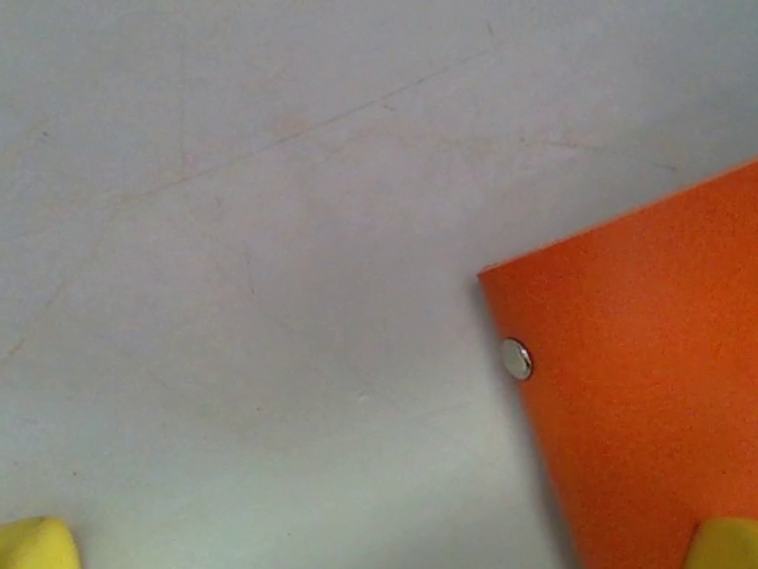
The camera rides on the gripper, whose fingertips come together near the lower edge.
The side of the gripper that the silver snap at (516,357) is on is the right.
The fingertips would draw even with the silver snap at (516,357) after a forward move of 0.01 m.
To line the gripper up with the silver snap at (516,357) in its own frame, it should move 0.02 m to the right and 0.03 m up.
